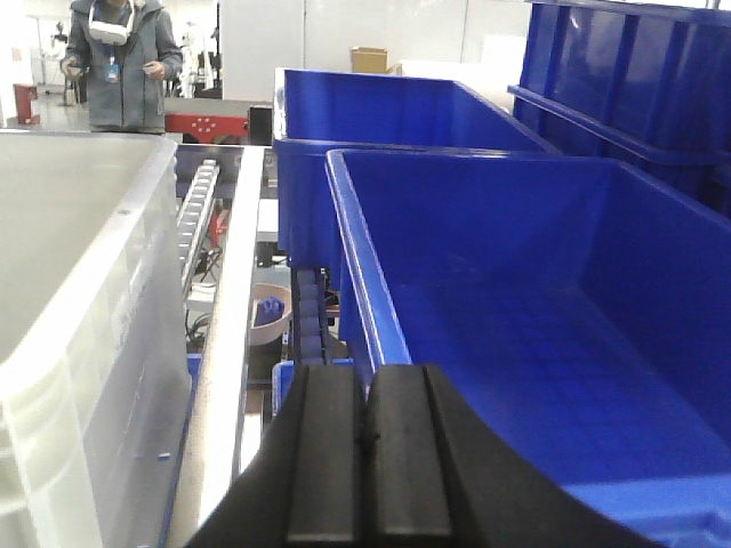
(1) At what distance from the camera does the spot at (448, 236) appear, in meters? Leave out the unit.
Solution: 0.674
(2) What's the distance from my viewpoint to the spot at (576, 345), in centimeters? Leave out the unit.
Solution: 61.2
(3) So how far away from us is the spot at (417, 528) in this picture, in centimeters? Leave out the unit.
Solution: 7.5
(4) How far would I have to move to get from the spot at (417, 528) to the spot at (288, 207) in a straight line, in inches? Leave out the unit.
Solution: 25.1
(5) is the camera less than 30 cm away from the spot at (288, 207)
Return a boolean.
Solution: False
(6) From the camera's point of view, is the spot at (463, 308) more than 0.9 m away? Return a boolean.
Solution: False
